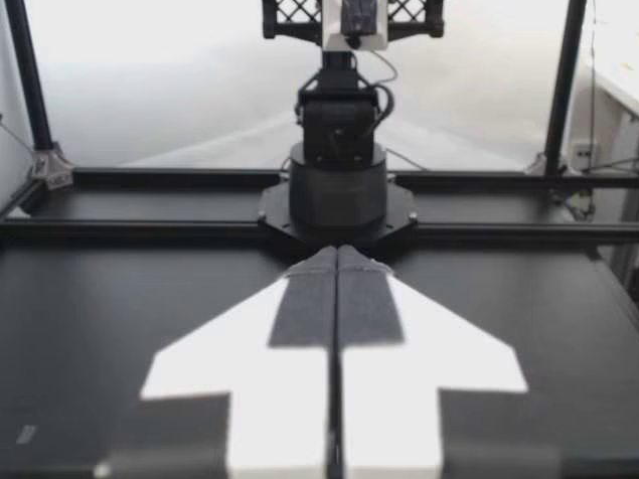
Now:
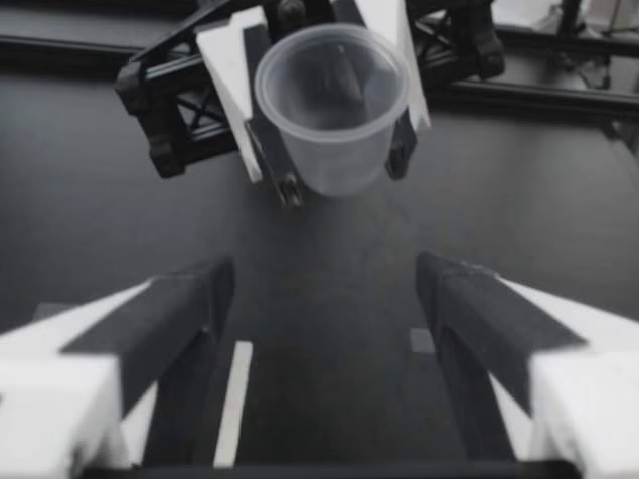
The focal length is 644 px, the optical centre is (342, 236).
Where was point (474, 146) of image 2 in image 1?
[484, 275]
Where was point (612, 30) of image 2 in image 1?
[590, 168]
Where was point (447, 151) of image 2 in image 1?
[463, 281]
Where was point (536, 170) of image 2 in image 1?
[534, 291]
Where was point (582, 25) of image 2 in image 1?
[564, 166]
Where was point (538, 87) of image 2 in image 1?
[530, 223]
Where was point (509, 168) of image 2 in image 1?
[513, 291]
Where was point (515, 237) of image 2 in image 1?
[521, 347]
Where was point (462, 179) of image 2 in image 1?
[477, 303]
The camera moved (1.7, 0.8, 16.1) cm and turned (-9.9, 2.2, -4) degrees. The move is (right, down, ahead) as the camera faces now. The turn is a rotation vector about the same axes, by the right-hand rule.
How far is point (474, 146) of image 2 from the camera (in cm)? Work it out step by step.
Same point in image 1: (484, 275)
Lens distortion: small
With the camera's turn undone = (484, 275) rotated by (9.9, -2.2, 4) degrees = (459, 173)
Parallax in y = 173 − 146 = 27 px
Pixels from centre = 173 − 236 = -63 px
Depth = (focal length × move down − pixels from centre × move ahead) / parallax = (644 × 0.8 − (-63) × 16.1) / 27 = (515.2 − (-1014.3)) / 27 = 1529.5 / 27 = 56.6 cm
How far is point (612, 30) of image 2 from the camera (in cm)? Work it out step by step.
Same point in image 1: (590, 168)
Lens distortion: small
With the camera's turn undone = (590, 168) rotated by (9.9, -2.2, 4) degrees = (577, 71)
Parallax in y = 71 − 30 = 41 px
Pixels from centre = 71 − 236 = -165 px
Depth = (focal length × move down − pixels from centre × move ahead) / parallax = (644 × 0.8 − (-165) × 16.1) / 41 = (515.2 − (-2656.5)) / 41 = 3171.7 / 41 = 77.4 cm
